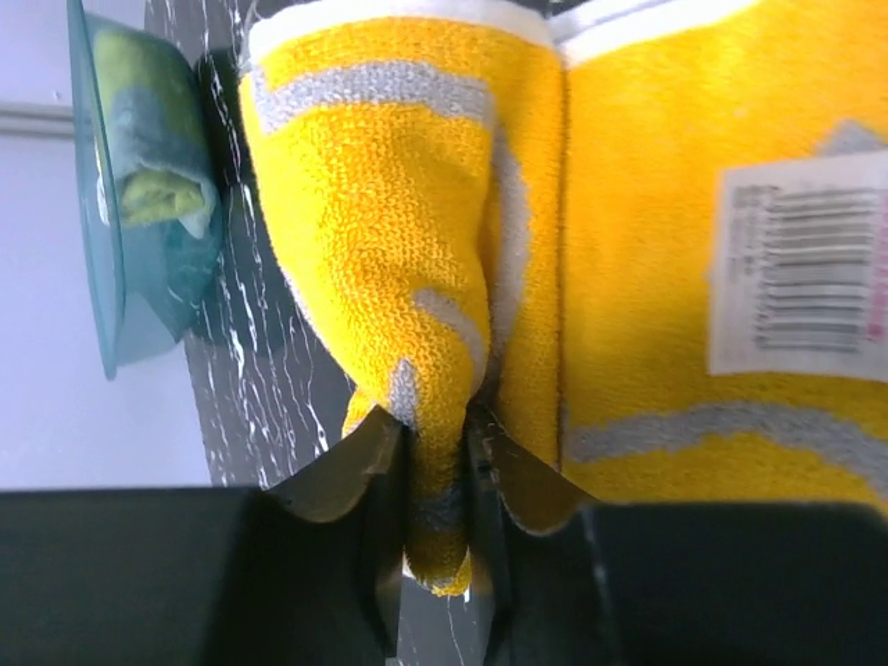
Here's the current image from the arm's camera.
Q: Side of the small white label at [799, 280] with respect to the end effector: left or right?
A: right
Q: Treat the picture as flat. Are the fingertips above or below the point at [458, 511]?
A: above
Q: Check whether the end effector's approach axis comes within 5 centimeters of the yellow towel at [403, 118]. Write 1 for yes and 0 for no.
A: 0
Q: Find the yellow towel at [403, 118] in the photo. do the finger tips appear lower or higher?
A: lower
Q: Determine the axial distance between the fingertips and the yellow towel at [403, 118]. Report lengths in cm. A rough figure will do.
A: 3 centimeters
